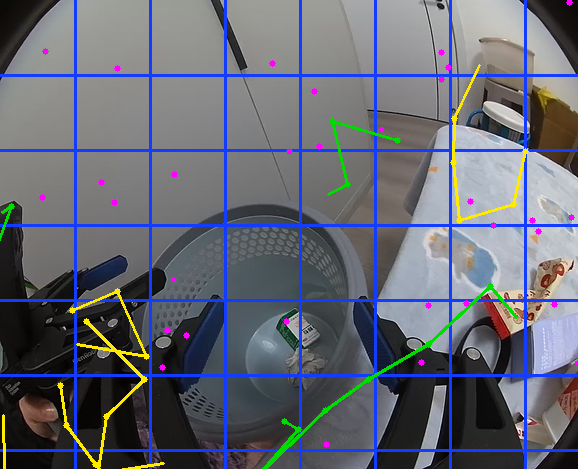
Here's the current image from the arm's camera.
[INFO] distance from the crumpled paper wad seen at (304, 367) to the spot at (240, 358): 13.4 cm
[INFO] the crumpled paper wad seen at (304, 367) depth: 32.6 cm
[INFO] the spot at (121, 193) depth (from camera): 25.4 cm
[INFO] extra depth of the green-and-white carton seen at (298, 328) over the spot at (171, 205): 5.3 cm
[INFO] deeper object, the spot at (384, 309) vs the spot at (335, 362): the spot at (384, 309)
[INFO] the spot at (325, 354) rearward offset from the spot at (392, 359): 27.8 cm
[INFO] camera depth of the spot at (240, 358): 38.2 cm
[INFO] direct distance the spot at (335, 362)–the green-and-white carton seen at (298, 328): 26.7 cm
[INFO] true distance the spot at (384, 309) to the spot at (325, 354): 23.3 cm
